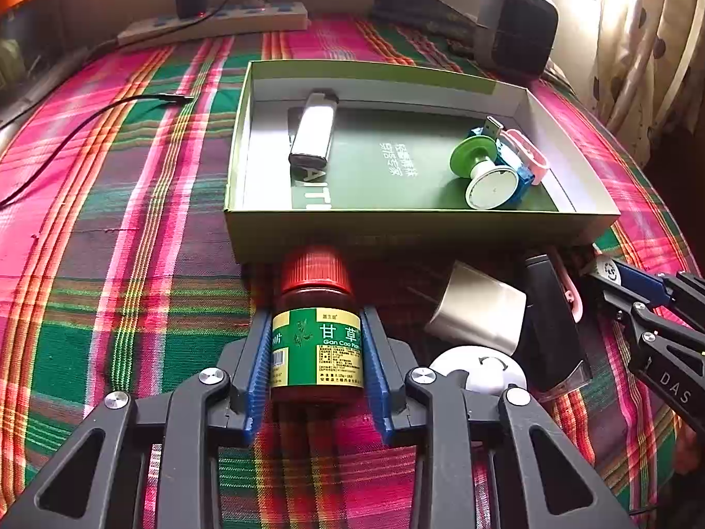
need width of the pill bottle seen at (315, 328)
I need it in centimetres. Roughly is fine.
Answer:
It measures about 3 cm.
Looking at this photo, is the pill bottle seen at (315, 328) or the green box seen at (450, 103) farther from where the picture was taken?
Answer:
The green box lies farther out.
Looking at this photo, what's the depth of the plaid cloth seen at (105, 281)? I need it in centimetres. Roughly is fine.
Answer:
About 13 cm from the camera.
